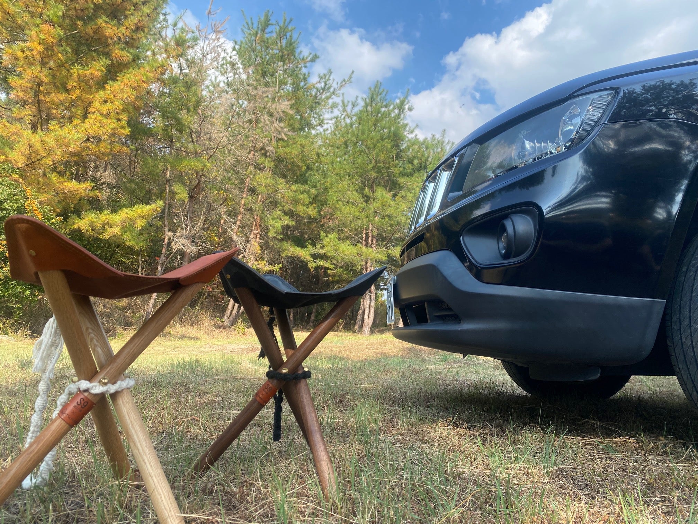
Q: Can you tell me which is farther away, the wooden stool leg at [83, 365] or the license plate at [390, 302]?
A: The license plate
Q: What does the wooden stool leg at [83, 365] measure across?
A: 2.9 centimeters
